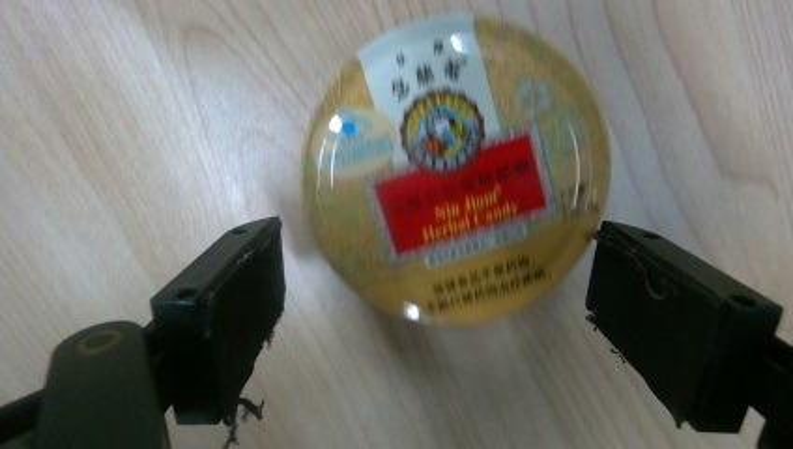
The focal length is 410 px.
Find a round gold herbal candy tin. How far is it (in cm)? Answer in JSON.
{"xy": [459, 163], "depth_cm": 9.1}
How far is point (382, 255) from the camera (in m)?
0.096
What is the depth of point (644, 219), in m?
0.119
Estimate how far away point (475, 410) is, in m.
0.133
